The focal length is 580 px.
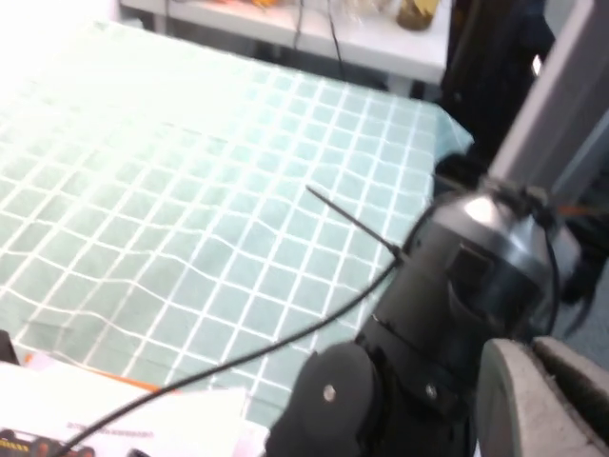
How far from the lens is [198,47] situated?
0.986 meters

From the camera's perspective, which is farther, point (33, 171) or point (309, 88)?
point (309, 88)

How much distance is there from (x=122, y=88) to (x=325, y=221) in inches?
15.15

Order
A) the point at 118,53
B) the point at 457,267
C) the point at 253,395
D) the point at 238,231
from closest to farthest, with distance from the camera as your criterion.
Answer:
the point at 457,267 → the point at 253,395 → the point at 238,231 → the point at 118,53

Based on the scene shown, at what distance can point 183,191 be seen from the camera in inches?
29.16

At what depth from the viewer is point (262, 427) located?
53.1cm

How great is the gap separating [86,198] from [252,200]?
20.2 cm

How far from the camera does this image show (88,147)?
2.530 feet

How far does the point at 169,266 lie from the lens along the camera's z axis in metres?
0.654

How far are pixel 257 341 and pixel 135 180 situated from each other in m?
0.282

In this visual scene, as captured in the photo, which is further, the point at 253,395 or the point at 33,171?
the point at 33,171

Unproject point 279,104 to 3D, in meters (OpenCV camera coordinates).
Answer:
(-0.043, -0.204, 0.908)

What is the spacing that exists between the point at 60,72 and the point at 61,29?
129 millimetres

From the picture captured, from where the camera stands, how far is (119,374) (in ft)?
1.821

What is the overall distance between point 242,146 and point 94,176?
203mm

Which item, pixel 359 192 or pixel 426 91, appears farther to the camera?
pixel 426 91

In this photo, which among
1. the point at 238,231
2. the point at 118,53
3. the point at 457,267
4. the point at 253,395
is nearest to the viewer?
the point at 457,267

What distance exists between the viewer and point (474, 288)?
267 mm

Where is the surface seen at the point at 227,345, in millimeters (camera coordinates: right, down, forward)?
(-81, 114, 594)

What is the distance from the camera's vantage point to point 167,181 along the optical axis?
74.9cm

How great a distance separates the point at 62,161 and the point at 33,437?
379 mm

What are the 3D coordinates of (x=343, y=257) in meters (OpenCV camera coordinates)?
(0.045, 0.028, 0.703)

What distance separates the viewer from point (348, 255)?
0.708 m
